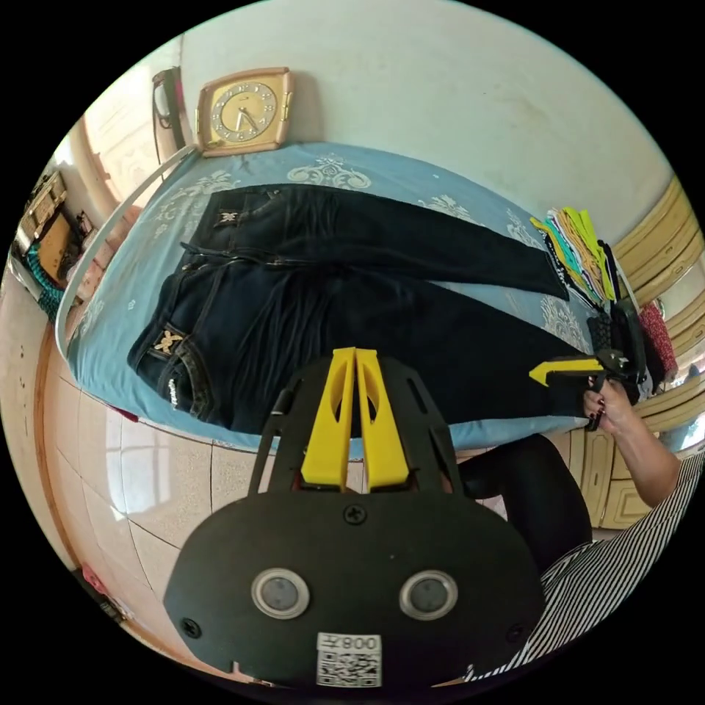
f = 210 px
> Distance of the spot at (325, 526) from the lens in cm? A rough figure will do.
4 centimetres
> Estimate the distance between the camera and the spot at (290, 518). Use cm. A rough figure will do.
5 centimetres
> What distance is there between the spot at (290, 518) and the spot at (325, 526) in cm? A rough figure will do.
1 centimetre
